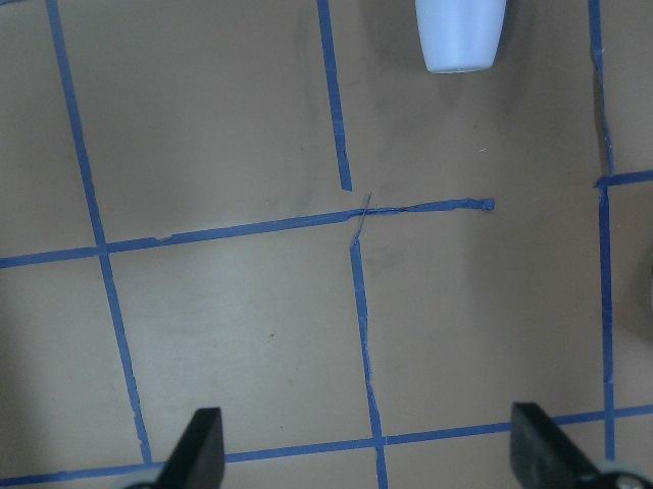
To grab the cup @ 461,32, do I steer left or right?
right
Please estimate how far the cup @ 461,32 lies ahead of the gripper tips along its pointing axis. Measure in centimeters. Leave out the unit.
22.1
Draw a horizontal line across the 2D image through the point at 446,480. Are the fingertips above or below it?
above
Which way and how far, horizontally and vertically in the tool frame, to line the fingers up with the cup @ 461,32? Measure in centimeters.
right: 8.7 and up: 19.9
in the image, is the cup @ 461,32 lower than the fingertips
no
